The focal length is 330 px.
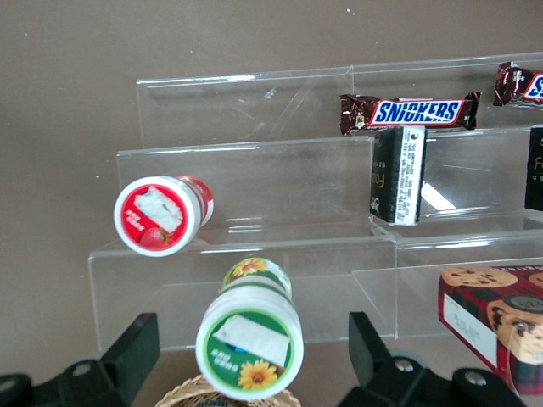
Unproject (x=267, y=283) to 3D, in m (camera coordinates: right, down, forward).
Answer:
(-0.004, 0.046, 0.189)

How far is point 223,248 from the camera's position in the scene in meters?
0.248

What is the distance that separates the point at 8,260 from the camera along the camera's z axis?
39.2 cm

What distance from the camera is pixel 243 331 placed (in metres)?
0.160

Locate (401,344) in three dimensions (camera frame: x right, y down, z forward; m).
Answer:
(0.158, 0.176, 0.407)

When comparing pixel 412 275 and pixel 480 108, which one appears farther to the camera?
pixel 480 108

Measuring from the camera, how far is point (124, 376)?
0.108 meters

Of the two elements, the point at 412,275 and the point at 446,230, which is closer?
the point at 412,275

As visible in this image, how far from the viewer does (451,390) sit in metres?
0.092

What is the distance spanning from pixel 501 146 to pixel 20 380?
44.2 cm

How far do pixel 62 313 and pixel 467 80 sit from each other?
1.839 feet

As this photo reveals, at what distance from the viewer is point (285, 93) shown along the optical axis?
0.374m

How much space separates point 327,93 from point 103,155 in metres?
0.270

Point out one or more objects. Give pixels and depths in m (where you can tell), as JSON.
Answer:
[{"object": "clear stand", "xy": [331, 284]}, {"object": "green gum", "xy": [249, 341], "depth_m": 0.161}]

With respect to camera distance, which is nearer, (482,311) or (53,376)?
(482,311)

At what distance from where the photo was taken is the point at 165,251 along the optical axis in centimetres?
21.9

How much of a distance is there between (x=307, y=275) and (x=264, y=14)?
295 mm

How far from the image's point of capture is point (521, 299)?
0.189m
